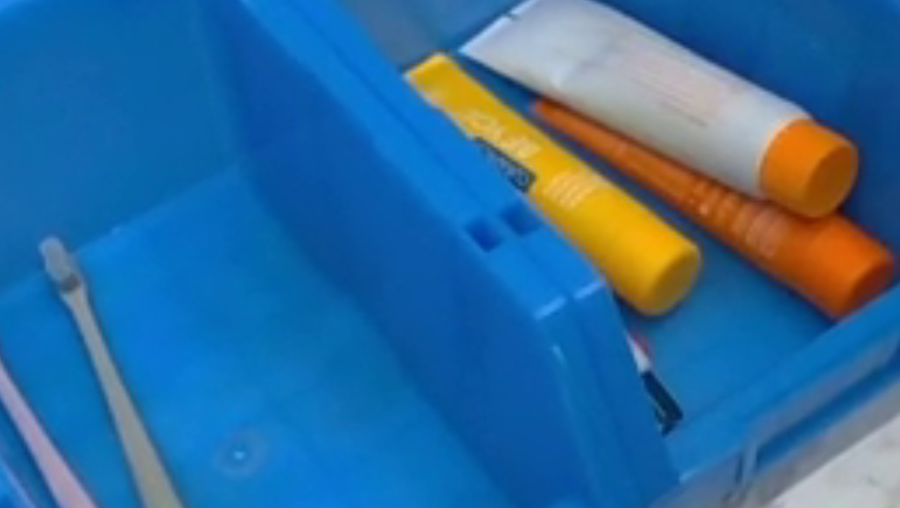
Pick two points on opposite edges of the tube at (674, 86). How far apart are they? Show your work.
Physical size ≈ 3.3 cm
Endpoints: (646, 143), (690, 55)
Size in pixels = √((690 - 646)² + (143 - 55)²) = 98 px
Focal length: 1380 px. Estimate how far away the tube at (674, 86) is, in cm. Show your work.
Distance from the camera = focal length · physical size / size in pixels = 1380 · 3.3 / 98 = 46.5 cm
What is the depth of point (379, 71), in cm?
39.4
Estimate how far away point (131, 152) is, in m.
0.482
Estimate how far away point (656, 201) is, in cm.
50.1
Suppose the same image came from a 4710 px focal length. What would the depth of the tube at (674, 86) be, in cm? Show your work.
Distance from the camera = focal length · physical size / size in pixels = 4710 · 3.3 / 98 = 158.6 cm
